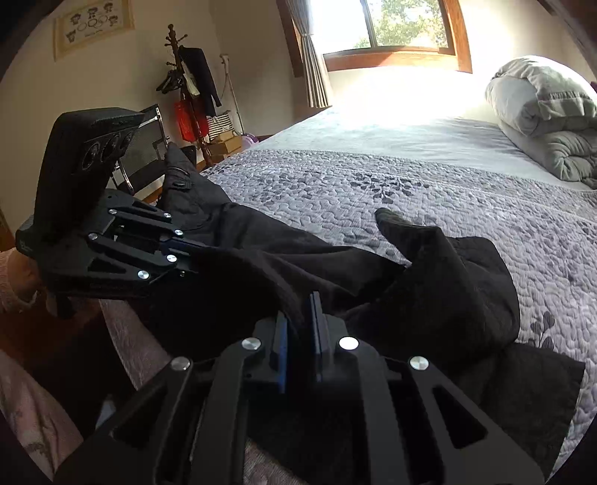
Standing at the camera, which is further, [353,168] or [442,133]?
[442,133]

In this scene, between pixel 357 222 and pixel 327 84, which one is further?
pixel 327 84

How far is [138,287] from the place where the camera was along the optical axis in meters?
0.107

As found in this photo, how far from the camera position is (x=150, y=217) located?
0.164m

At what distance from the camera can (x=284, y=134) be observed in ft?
3.394

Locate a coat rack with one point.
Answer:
[187, 93]

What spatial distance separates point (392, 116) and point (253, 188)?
102.0 centimetres

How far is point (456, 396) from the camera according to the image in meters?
0.044

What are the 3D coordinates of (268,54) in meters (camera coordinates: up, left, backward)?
(1.973, 0.332, -1.751)

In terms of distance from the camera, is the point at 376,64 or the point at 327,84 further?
the point at 327,84

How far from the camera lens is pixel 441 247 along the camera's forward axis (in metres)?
0.160

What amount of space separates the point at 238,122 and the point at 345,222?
269.3cm

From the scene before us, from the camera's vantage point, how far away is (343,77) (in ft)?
5.290

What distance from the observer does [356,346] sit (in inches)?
2.82

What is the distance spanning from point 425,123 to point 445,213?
0.862 metres

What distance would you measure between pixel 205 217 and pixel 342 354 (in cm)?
21.1

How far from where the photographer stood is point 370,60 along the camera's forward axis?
4.576 ft

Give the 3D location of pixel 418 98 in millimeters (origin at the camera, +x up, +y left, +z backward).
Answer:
(1157, -927, -1360)
